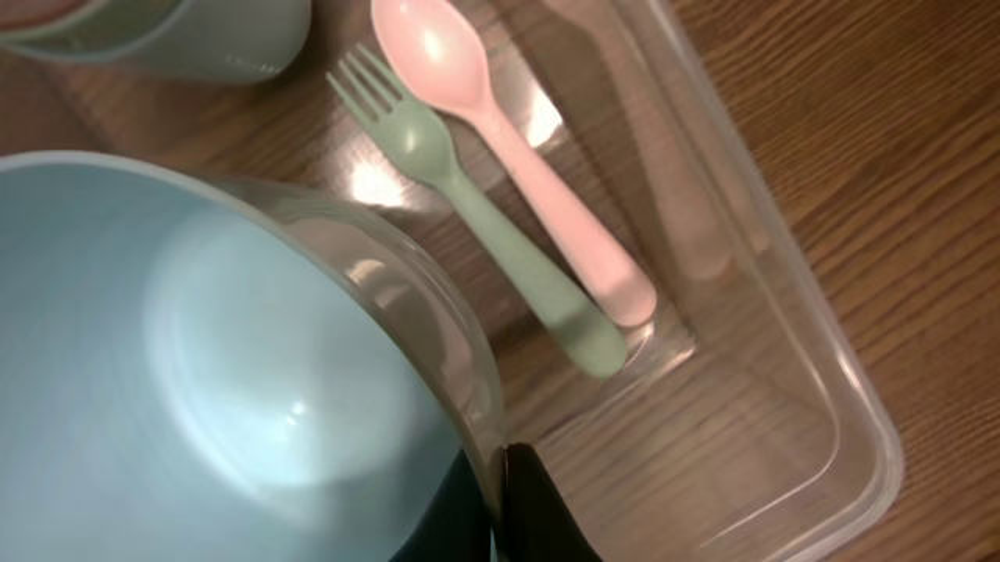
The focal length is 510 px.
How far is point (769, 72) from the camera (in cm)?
19.7
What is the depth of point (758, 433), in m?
0.226
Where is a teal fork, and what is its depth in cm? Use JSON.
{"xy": [403, 127], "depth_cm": 19.6}
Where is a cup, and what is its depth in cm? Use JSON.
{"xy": [252, 383], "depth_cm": 12.8}
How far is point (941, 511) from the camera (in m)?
0.233
